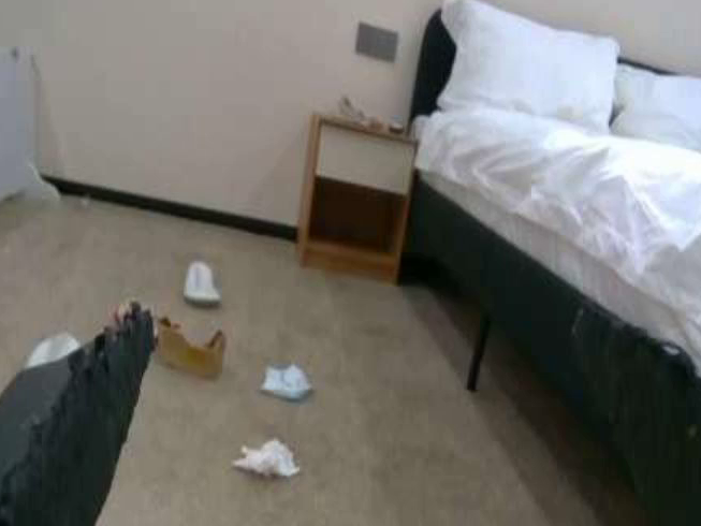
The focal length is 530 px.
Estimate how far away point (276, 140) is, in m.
2.263
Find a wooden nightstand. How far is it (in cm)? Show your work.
Location: (359, 170)
Edges: (303, 190), (408, 204)
Size in pixels = √((408 − 303)² + (204 − 190)²) = 106 px
Real size ≈ 42.3 cm
Depth = focal length × real size / size in pixels = 530 × 42.3 / 106 = 211.5 cm
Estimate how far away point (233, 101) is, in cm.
220.5
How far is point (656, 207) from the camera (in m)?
0.813
